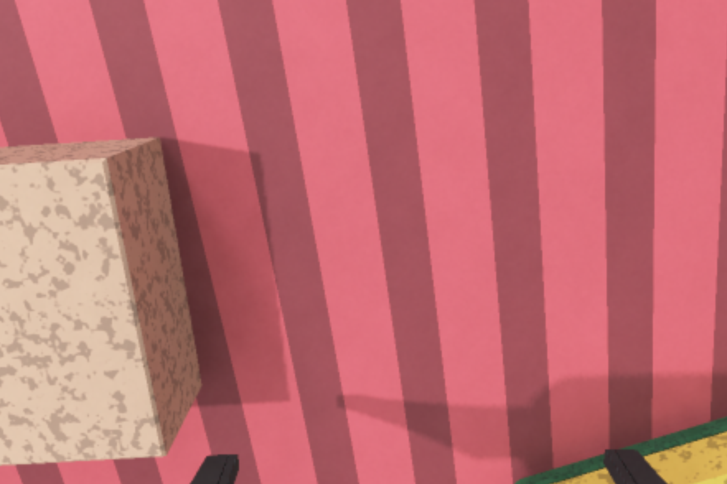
Prompt: pointing at the box at column 12, row 307: required horizontal and vertical move
(a) left by 3.6 inches, then up by 1.5 inches
(b) right by 3.6 inches, then down by 1.5 inches
(c) left by 3.6 inches, then down by 1.5 inches
(d) right by 3.6 inches, then up by 1.5 inches
Response: a

Prompt: pointing at the spot at pixel column 492, row 122: required horizontal and vertical move
(a) right by 0.8 inches, then down by 2.9 inches
(b) right by 0.8 inches, then up by 2.9 inches
Response: b

Prompt: From the hand camera, give the spot at pixel column 409, row 461's vertical offset from the gripper centerline.
(a) up by 1.2 inches
(b) down by 1.2 inches
Response: b

